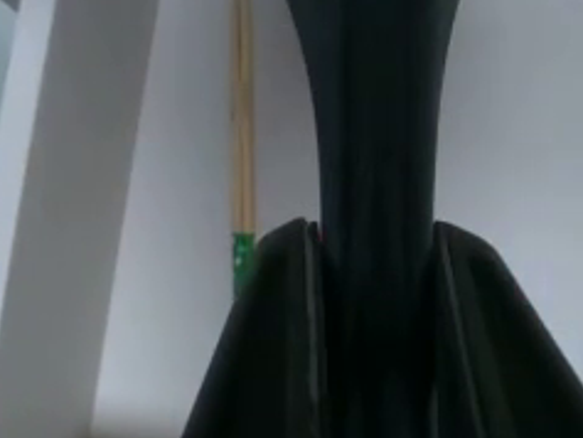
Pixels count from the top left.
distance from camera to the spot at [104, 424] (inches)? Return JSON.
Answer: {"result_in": 20}
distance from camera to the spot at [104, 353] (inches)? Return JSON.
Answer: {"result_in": 20}
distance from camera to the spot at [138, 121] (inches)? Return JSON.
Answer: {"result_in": 21}
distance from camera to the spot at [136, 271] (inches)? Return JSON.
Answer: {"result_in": 20}
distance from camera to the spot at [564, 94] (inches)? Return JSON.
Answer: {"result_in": 20}
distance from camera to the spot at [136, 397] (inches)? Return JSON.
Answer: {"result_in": 20}
